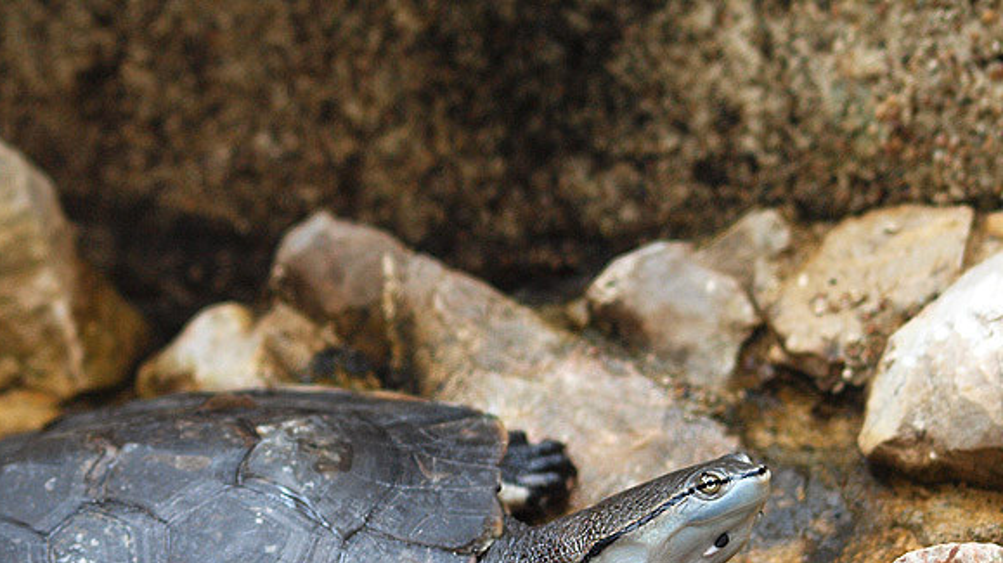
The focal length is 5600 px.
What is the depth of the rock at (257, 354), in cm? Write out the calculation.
Opposite edges: (134, 381), (374, 373)
True size ≈ 10.0 cm
Size in the image = √((374 - 134)² + (381 - 373)²) = 240 px
Distance from the camera = focal length × true size / size in the image = 5600 × 10.0 / 240 = 233.3 cm
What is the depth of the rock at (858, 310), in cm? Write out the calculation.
Opposite edges: (969, 208), (815, 383)
True size ≈ 9.6 cm
Size in the image = √((969 - 815)² + (383 - 208)²) = 233 px
Distance from the camera = focal length × true size / size in the image = 5600 × 9.6 / 233 = 230.7 cm
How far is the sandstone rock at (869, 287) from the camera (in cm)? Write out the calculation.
Opposite edges: (969, 208), (815, 383)
True size ≈ 9.6 cm
Size in the image = √((969 - 815)² + (383 - 208)²) = 233 px
Distance from the camera = focal length × true size / size in the image = 5600 × 9.6 / 233 = 230.7 cm
